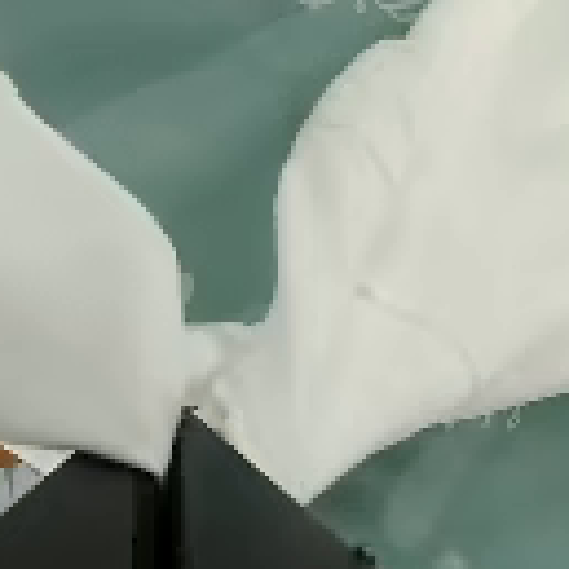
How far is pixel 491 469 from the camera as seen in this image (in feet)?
1.205

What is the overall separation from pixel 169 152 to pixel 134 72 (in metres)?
0.023

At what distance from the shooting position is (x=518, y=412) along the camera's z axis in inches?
14.64

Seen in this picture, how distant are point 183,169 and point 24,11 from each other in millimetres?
60

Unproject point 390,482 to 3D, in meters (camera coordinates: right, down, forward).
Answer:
(0.034, 0.063, 0.344)

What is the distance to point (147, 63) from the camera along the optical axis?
28.0 centimetres

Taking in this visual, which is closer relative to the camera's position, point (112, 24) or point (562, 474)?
point (112, 24)

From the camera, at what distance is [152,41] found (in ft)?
0.920

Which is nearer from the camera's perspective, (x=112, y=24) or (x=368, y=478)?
(x=112, y=24)

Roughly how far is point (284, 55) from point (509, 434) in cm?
15.5

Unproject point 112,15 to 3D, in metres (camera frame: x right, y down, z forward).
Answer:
(-0.045, -0.070, 0.273)

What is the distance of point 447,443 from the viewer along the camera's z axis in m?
0.355

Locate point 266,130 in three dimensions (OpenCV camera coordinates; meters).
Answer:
(-0.005, -0.044, 0.303)

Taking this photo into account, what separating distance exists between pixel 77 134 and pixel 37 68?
0.020 m

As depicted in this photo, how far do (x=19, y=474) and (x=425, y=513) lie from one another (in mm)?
143

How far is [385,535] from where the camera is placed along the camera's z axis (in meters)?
0.346

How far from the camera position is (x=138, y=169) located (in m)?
0.282

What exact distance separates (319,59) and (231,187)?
0.047 m

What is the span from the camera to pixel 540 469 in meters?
0.381

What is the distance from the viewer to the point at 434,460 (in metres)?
0.353
